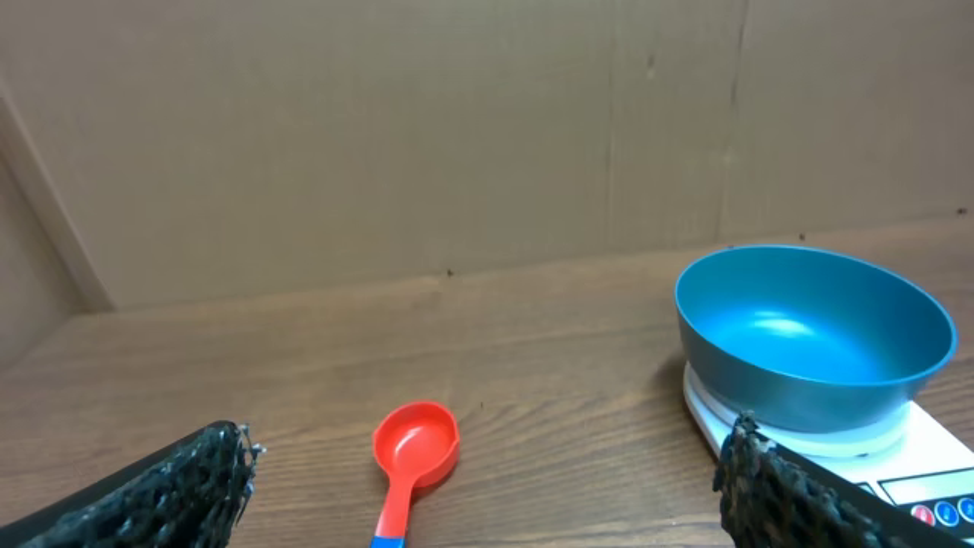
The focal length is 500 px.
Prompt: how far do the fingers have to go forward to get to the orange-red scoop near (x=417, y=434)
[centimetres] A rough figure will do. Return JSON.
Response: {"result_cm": 22}

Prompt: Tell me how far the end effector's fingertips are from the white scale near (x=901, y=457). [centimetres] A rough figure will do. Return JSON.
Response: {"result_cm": 36}

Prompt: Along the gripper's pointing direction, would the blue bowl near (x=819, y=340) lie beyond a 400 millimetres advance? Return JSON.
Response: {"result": false}

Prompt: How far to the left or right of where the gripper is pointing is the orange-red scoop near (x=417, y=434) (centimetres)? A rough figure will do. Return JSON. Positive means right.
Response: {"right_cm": -6}

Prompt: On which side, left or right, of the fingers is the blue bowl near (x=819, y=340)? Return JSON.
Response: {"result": "right"}

